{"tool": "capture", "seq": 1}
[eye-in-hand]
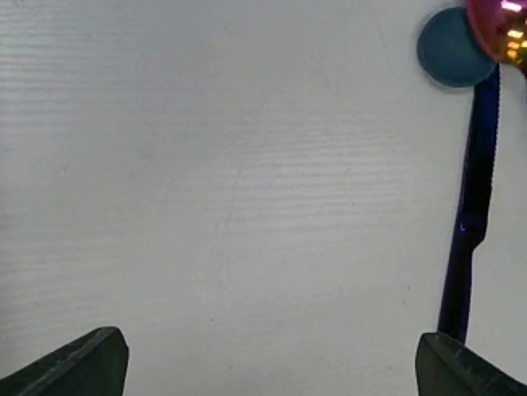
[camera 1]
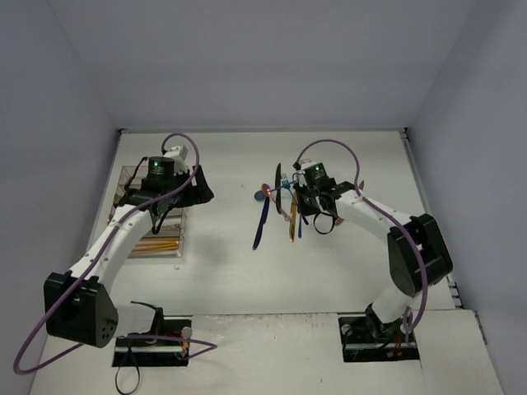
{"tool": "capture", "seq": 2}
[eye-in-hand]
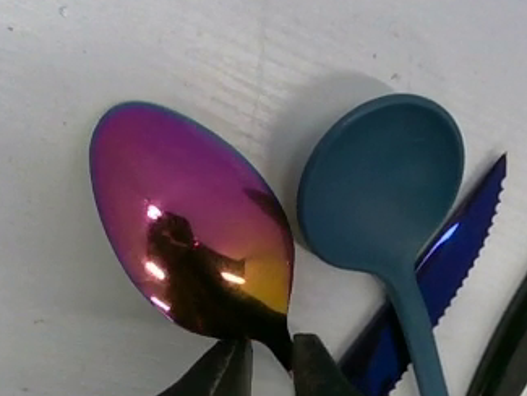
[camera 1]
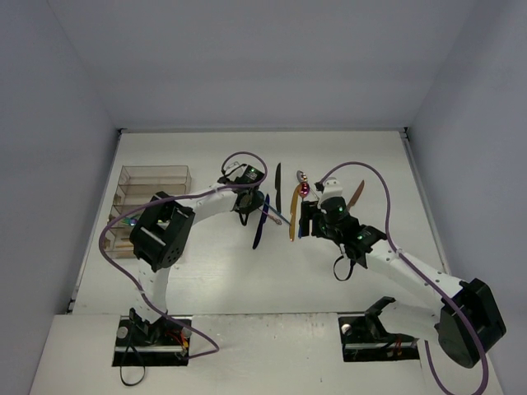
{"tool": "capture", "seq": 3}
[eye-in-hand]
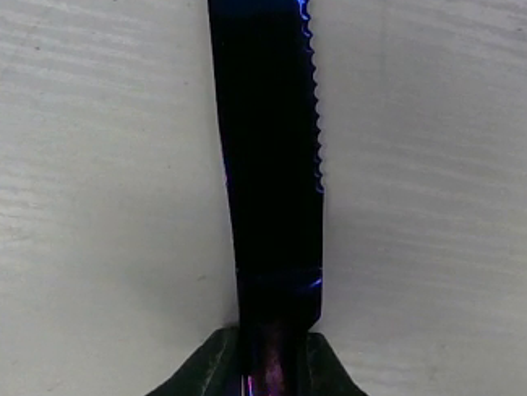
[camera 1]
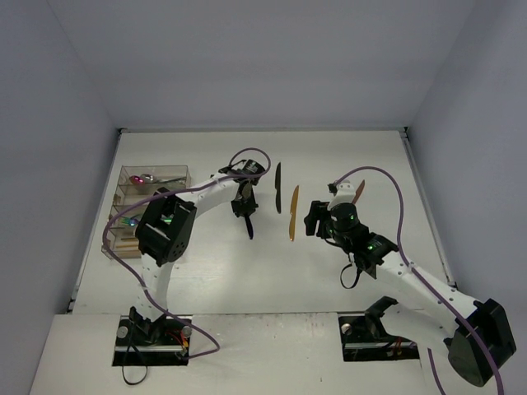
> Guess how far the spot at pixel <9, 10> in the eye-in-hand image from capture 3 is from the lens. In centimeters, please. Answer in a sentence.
Looking through the camera, the spot at pixel <9, 10> in the eye-in-hand image from capture 3 is about 11.6 cm away.
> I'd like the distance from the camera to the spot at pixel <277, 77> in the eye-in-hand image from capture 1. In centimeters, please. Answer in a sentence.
In camera coordinates, the spot at pixel <277, 77> in the eye-in-hand image from capture 1 has a depth of 31.1 cm.
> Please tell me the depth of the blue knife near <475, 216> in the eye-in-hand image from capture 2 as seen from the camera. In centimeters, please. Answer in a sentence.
From where the picture was taken, the blue knife near <475, 216> in the eye-in-hand image from capture 2 is about 15.8 cm away.
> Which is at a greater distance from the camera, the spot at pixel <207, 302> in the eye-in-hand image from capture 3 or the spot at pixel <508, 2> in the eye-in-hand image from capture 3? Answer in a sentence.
Out of the spot at pixel <207, 302> in the eye-in-hand image from capture 3 and the spot at pixel <508, 2> in the eye-in-hand image from capture 3, the one further from the camera is the spot at pixel <207, 302> in the eye-in-hand image from capture 3.
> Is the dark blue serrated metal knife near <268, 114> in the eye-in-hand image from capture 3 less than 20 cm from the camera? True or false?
true
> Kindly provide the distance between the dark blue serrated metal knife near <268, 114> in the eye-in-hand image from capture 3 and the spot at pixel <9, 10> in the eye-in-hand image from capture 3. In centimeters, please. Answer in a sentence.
The real-world distance between the dark blue serrated metal knife near <268, 114> in the eye-in-hand image from capture 3 and the spot at pixel <9, 10> in the eye-in-hand image from capture 3 is approximately 4.9 cm.
